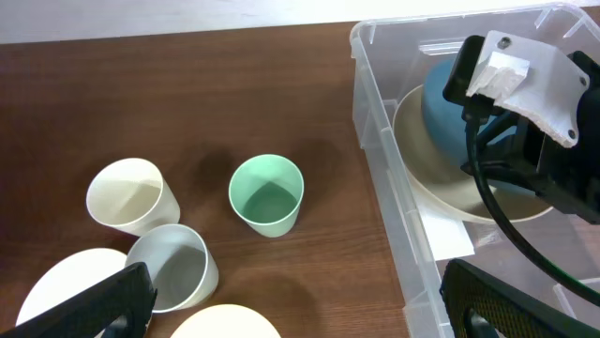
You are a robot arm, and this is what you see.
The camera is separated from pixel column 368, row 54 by 38.1 centimeters.
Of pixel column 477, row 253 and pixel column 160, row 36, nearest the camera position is pixel column 477, row 253.
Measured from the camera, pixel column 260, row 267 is 35.6 centimeters away.
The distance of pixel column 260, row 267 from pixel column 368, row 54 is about 29.1 centimeters.
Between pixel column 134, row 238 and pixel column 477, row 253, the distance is 41.6 centimeters.
